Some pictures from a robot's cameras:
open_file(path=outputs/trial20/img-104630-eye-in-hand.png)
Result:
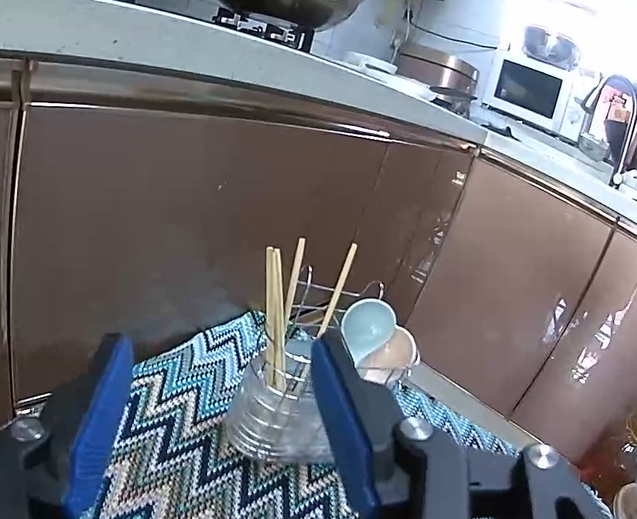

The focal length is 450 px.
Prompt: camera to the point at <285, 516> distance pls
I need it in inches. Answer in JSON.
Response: {"value_in": 13.4}

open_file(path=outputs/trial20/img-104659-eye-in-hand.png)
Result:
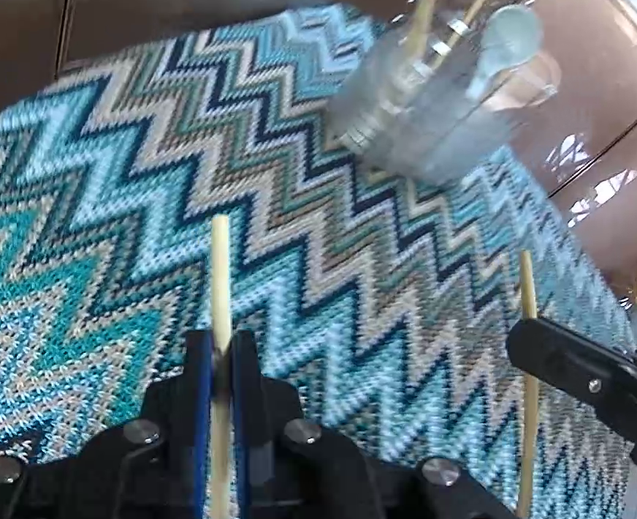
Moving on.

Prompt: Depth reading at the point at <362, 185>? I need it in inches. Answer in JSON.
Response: {"value_in": 12.7}

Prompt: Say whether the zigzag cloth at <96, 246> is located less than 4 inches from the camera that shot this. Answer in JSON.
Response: {"value": false}

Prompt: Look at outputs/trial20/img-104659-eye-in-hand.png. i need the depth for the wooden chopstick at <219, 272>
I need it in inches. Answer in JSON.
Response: {"value_in": 5.0}

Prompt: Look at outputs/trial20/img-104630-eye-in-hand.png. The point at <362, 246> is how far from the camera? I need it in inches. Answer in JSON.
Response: {"value_in": 32.0}

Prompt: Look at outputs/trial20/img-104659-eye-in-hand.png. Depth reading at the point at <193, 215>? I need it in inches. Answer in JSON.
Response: {"value_in": 9.3}

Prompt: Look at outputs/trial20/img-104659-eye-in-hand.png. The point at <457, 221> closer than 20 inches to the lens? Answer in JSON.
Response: {"value": true}

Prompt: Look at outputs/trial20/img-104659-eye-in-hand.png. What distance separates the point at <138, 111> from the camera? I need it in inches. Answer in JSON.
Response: {"value_in": 9.7}

